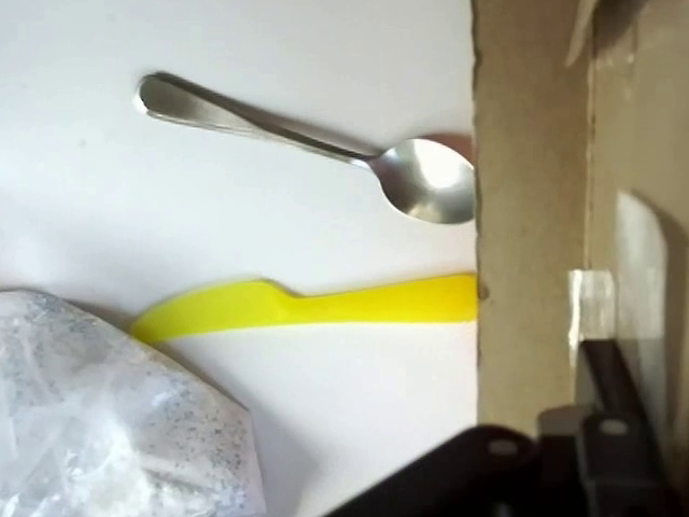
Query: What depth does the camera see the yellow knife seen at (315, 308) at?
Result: Roughly 38.5cm.
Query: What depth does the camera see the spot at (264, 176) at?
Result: Roughly 37.9cm.
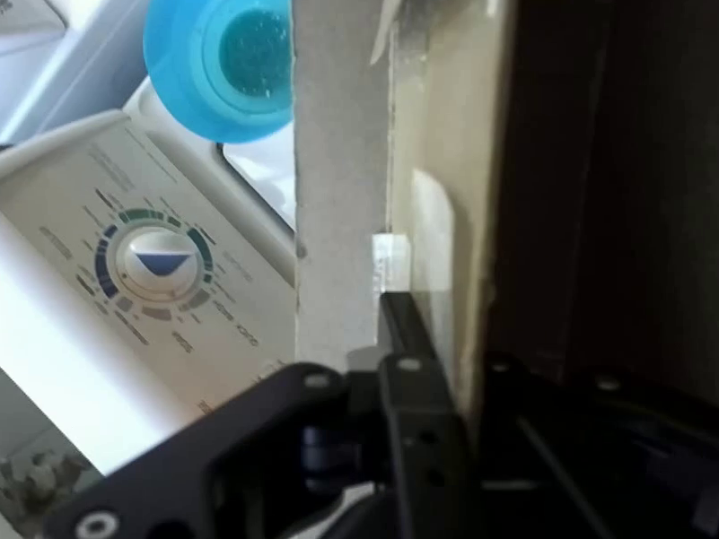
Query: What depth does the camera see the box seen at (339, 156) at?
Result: Roughly 19.2cm.
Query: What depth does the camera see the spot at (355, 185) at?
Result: Roughly 19.4cm.
